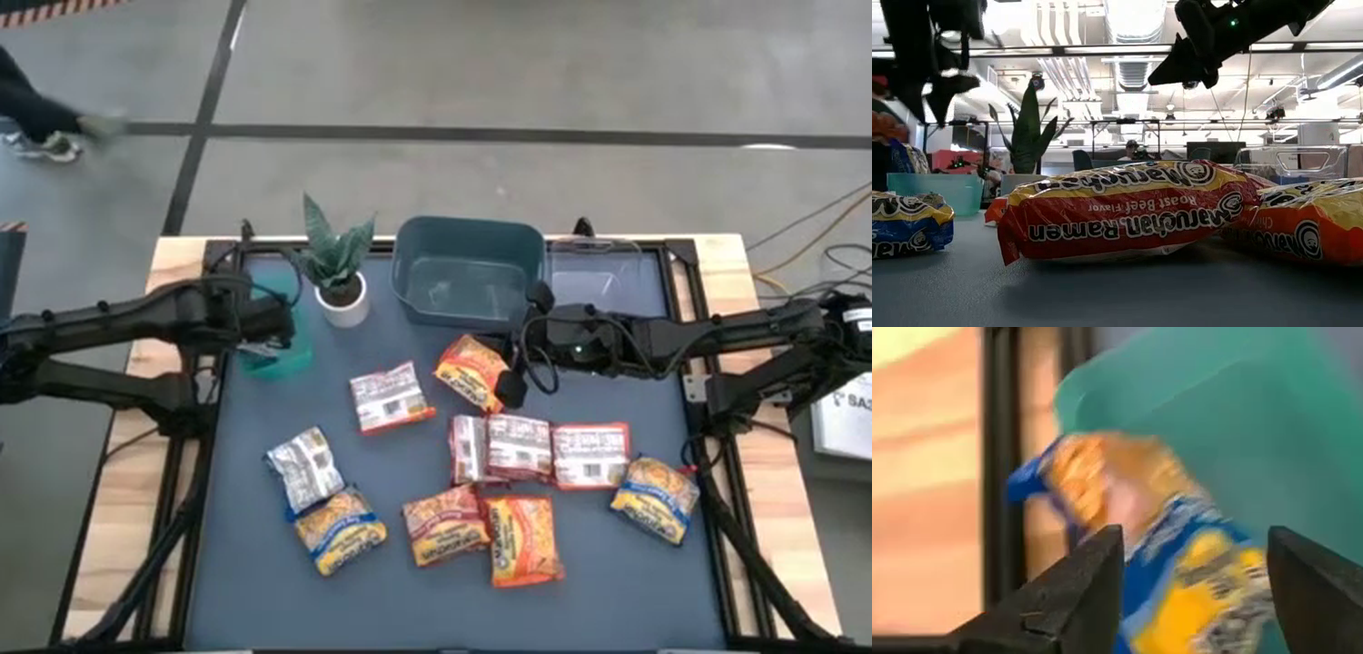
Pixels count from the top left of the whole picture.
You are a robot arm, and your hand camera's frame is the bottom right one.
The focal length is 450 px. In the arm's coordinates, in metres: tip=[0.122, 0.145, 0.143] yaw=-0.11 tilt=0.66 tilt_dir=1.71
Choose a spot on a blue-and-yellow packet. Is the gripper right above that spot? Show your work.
Blue-and-yellow packet: pixel (1166, 580)
Where the gripper would land: (1212, 561)
Offset right in the picture ≈ -0.014 m
Offset up in the picture ≈ -0.007 m
Picture right, in the arm's axes = (cos(yaw), sin(yaw)) = (cos(-0.11), sin(-0.11)) = (0.994, -0.110)
Picture up, in the arm's axes = (-sin(yaw), cos(yaw)) = (0.110, 0.994)
Move = offset right × picture right + offset up × picture up = -0.014 × (0.994, -0.110) + (-0.007) × (0.110, 0.994) = (-0.015, -0.005) m
Goal = tip + move = (0.122, 0.145) + (-0.015, -0.005) = (0.107, 0.140) m
Distance to move = √((-0.015)² + (-0.005)²) = 0.016 m
Lined up (within 0.02 m)? 0.016 < 0.02, so yes
